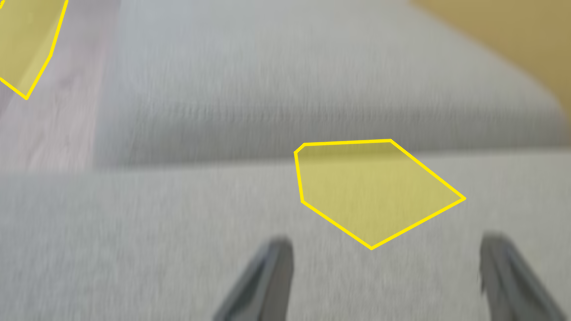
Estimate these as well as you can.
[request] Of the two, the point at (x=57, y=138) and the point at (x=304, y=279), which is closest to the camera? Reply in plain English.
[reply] The point at (x=304, y=279) is closer to the camera.
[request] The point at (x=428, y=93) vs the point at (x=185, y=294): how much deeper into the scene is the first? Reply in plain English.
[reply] Estimated 35cm.
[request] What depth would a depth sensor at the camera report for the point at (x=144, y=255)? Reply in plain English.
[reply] Estimated at 21cm.
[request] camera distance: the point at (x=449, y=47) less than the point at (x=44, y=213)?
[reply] no
